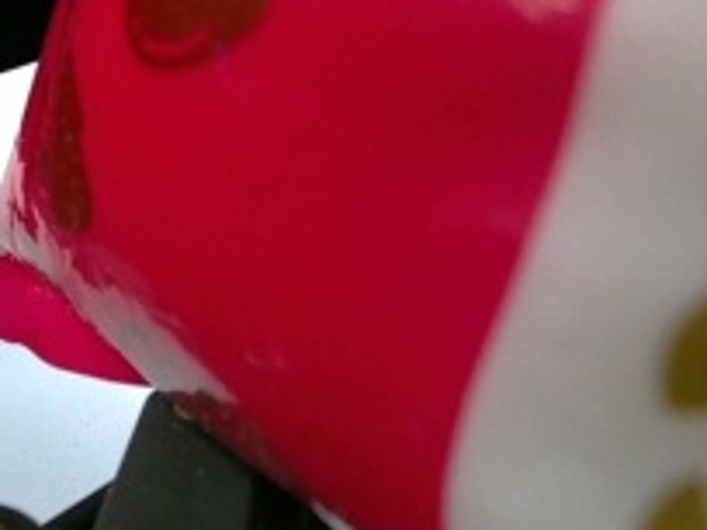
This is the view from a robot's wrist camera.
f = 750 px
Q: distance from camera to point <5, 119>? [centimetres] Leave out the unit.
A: 35.7
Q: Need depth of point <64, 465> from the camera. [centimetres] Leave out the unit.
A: 19.9
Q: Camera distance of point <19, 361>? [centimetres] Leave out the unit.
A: 23.0
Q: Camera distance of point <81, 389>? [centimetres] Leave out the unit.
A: 22.0
